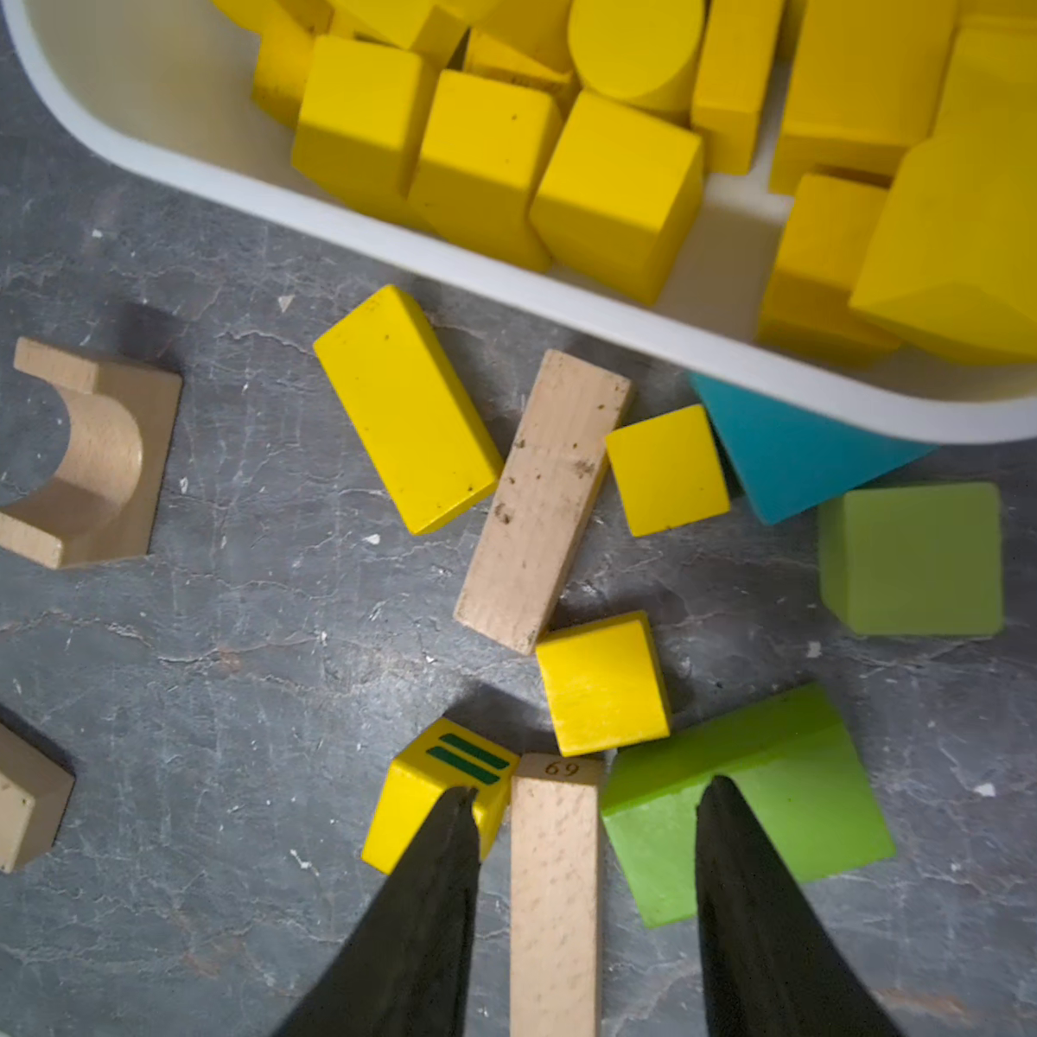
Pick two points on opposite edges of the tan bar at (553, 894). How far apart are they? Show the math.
Actual size ~ 2.5 cm
Opposite edges: (511, 894), (600, 896)
Size in pixels = sqrt((600 - 511)**2 + (896 - 894)**2) = 89 px
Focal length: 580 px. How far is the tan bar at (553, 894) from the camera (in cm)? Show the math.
Depth = focal length * actual size / size in pixels = 580 * 2.5 / 89 = 16.3 cm
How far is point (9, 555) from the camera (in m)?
0.212
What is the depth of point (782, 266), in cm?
12.5
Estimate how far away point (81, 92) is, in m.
0.121
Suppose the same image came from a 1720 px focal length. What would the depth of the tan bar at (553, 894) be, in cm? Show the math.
Depth = focal length * actual size / size in pixels = 1720 * 2.5 / 89 = 48.3 cm
